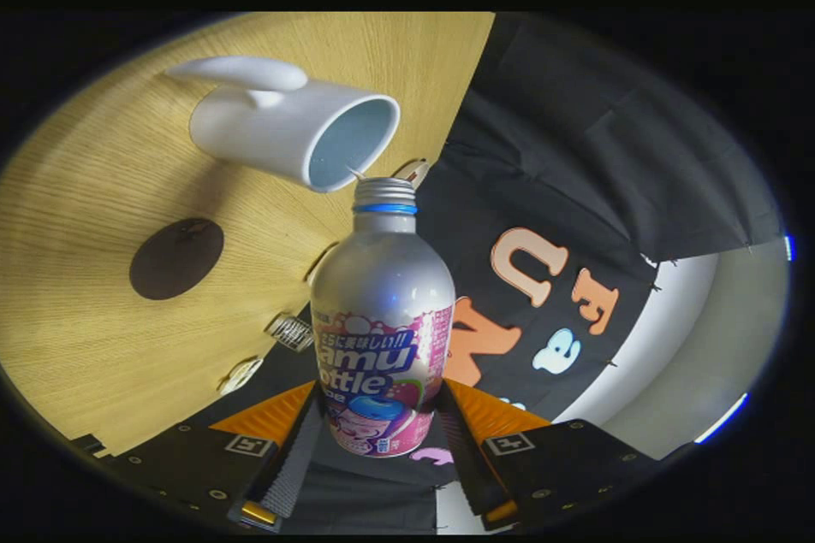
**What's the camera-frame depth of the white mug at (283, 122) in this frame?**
9.9 centimetres

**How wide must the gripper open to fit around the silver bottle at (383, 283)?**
5.7 centimetres

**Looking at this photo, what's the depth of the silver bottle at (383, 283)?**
10.0 centimetres

